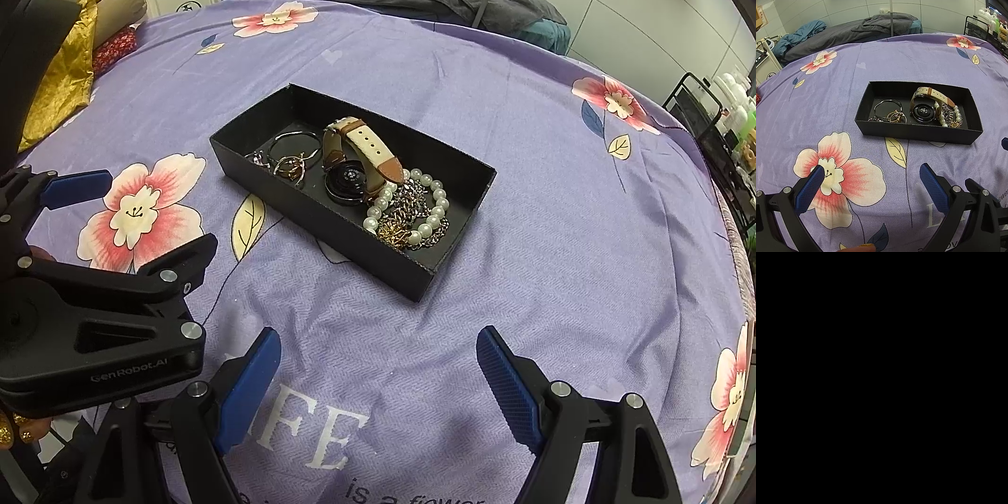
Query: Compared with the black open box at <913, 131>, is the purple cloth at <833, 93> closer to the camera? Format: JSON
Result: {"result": false}
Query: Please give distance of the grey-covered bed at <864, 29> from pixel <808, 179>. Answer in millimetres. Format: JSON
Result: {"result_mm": 813}
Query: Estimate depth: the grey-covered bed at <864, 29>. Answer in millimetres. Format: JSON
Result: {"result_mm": 559}
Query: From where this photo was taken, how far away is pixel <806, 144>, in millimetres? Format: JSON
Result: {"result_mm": 197}
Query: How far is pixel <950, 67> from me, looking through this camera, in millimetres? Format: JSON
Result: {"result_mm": 270}
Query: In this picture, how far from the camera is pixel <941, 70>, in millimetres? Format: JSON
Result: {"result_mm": 267}
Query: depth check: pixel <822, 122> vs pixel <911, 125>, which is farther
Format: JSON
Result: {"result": "pixel <822, 122>"}
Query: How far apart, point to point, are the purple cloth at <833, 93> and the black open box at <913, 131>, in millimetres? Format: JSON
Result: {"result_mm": 213}
